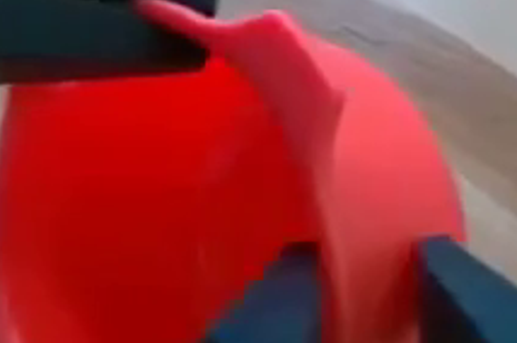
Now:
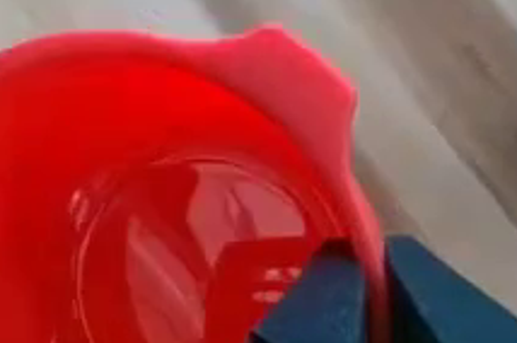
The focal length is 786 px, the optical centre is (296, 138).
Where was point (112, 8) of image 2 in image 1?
hidden
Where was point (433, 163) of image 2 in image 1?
out of view
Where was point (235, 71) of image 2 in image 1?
moved
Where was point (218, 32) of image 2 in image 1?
hidden
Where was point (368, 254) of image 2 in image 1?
on the gripper
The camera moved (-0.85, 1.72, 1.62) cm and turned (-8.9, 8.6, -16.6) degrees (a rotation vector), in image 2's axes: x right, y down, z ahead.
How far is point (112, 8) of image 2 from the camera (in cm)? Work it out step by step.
In image 1: hidden, so can't triangulate
Depth by eye ~ 31.4 cm
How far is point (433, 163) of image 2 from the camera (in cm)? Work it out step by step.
In image 1: out of view, so can't triangulate
Depth by eye ~ 28.9 cm
